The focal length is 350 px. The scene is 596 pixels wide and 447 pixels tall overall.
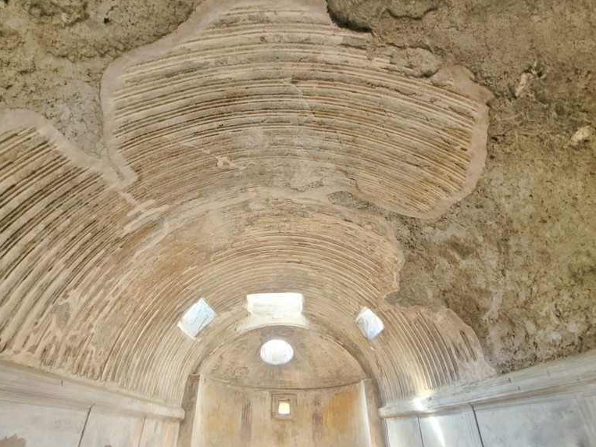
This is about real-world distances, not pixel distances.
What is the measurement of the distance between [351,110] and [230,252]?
13.2ft

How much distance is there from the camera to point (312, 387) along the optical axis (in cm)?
1282

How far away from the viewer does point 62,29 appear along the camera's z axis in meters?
2.66

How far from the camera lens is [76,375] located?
5.00 m

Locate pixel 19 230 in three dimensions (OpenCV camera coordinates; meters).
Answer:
(-2.94, 0.08, 3.54)

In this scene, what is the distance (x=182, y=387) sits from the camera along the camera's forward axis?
9.37 meters

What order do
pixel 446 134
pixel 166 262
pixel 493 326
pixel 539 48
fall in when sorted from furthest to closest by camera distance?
pixel 166 262
pixel 493 326
pixel 446 134
pixel 539 48

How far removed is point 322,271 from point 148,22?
5.70m

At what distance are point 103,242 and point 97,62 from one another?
2.48m

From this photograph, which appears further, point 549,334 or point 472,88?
point 549,334

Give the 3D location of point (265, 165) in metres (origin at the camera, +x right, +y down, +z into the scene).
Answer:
(-0.43, -0.75, 4.63)

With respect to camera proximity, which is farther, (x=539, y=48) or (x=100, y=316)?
(x=100, y=316)

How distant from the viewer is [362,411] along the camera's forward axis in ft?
34.8

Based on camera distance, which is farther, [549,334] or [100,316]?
[100,316]

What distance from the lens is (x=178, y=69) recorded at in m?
3.21

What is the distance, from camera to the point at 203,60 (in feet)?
10.4

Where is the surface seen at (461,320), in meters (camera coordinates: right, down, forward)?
(2.42, 1.46, 5.18)

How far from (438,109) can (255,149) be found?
2.06m

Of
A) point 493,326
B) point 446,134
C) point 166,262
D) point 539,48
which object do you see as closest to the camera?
point 539,48

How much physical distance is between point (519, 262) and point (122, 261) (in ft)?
17.1

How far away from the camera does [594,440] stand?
333 centimetres

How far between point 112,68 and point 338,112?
2.15 metres

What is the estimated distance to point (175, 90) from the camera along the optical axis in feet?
11.1
